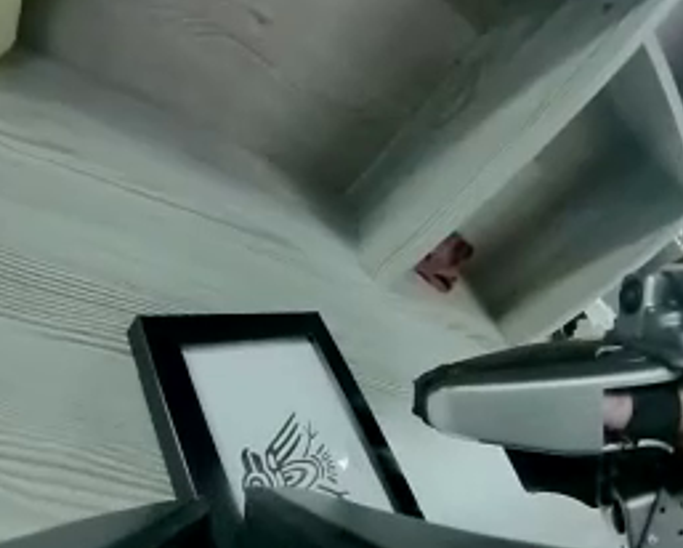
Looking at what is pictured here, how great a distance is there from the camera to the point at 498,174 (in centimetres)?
29.9

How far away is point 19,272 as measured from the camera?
130 millimetres

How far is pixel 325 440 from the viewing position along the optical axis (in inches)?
6.96

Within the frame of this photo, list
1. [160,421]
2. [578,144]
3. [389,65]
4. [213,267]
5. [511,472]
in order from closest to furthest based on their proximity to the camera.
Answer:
[160,421] < [213,267] < [511,472] < [389,65] < [578,144]

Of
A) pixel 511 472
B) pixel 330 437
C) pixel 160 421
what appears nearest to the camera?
pixel 160 421

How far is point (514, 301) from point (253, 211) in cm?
38.7

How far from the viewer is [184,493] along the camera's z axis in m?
0.121

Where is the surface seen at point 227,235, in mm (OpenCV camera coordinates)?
(-72, -25, 248)

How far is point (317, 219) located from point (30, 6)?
302mm

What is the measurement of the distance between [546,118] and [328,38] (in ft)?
0.596

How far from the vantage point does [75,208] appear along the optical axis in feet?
0.566

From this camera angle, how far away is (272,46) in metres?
0.310

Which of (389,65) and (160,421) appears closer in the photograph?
(160,421)

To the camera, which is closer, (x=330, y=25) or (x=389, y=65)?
(x=330, y=25)

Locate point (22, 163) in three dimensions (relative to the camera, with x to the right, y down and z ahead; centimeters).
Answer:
(-16.5, -6.2, 16.5)

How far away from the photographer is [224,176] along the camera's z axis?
0.298 metres

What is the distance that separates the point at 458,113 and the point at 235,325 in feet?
0.909

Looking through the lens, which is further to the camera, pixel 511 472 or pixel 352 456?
pixel 511 472

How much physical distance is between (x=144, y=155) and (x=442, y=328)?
30.1 cm

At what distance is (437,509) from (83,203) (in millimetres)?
262

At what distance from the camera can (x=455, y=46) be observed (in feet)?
1.147

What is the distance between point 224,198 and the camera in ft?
0.909

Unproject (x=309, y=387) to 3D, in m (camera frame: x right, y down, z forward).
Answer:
(-0.014, 0.056, 0.193)
